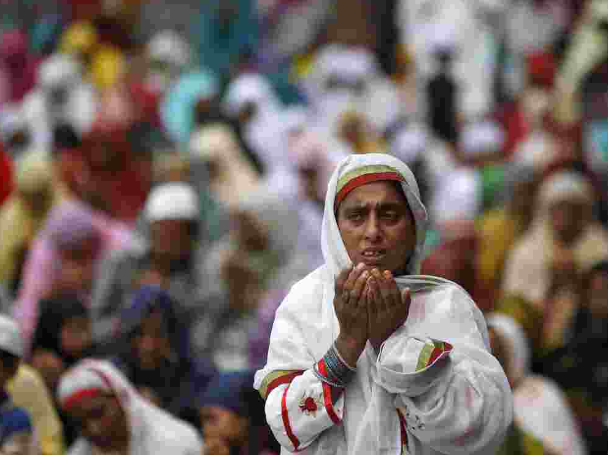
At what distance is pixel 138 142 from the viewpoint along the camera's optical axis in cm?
2564

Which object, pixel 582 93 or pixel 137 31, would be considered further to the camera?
pixel 137 31

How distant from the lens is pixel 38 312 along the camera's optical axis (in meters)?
16.2

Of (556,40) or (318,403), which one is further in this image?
(556,40)

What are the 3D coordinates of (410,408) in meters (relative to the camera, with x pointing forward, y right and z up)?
(8.17, 0.28, -0.47)

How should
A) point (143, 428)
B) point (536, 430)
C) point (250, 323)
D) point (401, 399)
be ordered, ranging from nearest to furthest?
point (401, 399) < point (143, 428) < point (536, 430) < point (250, 323)

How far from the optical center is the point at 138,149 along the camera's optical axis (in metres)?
25.2

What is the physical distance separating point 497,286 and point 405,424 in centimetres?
1298

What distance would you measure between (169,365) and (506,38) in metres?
20.3

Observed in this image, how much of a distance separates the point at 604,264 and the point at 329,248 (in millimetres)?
9564

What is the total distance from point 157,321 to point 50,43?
20343 mm

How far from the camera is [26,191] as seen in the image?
2283 cm

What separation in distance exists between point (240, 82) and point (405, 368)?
23596mm

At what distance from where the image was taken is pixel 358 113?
30422mm

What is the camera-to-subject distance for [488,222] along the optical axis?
23.0 meters

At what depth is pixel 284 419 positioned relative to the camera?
8.30 metres

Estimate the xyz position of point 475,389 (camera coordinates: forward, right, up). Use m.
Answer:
(8.17, 0.44, -0.42)

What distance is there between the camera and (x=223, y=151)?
26.2 metres

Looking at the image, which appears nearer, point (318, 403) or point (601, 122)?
point (318, 403)

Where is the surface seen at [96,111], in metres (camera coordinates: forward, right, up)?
(31.14, -2.04, 1.14)

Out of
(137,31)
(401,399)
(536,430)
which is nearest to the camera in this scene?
(401,399)

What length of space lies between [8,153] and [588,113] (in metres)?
5.78

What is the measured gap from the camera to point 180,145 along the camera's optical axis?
2750cm
